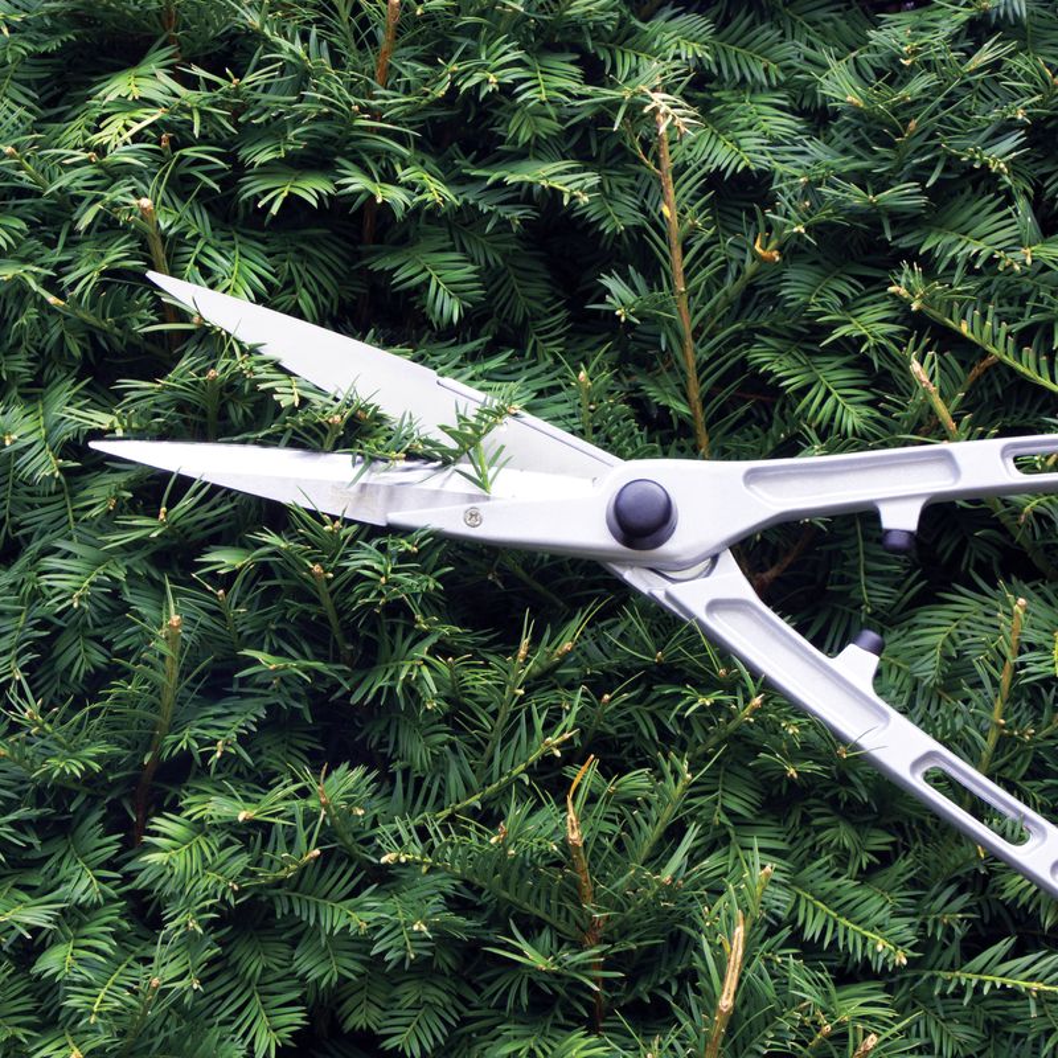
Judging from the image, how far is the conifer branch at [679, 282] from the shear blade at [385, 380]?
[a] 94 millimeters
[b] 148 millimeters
b
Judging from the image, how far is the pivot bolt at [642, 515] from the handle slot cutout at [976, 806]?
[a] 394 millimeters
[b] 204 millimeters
b
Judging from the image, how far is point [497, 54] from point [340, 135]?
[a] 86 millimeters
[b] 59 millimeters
a
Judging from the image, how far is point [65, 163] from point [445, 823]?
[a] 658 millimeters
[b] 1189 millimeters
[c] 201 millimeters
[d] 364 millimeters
d
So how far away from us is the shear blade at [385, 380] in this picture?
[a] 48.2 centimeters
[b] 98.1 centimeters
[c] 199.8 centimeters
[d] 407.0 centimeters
b
